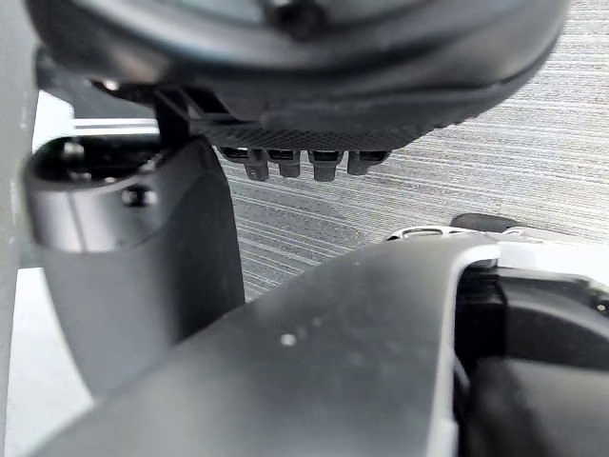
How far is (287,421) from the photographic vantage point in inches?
1.38

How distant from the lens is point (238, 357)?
1.72 inches

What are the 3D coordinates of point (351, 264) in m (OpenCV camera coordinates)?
(0.009, 0.007, 0.061)

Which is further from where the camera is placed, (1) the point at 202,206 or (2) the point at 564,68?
(2) the point at 564,68

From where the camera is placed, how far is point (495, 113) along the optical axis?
20.94 inches

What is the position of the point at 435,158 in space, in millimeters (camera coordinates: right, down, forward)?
(251, -148, 574)

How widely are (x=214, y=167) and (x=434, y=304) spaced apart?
2.16 inches

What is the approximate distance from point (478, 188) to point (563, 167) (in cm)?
13.2

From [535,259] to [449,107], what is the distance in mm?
45

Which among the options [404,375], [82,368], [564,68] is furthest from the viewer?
[564,68]

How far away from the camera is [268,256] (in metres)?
0.754

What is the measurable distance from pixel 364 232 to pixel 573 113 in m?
0.413

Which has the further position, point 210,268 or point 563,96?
point 563,96

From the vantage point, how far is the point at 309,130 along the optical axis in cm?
6.1

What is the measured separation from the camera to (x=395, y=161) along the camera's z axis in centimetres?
60.8

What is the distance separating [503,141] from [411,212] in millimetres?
204

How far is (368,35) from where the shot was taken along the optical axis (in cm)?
4.1

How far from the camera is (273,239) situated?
0.747 m

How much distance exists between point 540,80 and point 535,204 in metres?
0.219

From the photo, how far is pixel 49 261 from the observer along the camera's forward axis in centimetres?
5.3

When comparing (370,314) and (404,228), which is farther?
(404,228)

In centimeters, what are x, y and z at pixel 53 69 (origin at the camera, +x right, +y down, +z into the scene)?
(-4.4, -2.8, 4.9)

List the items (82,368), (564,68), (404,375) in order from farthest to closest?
(564,68)
(82,368)
(404,375)
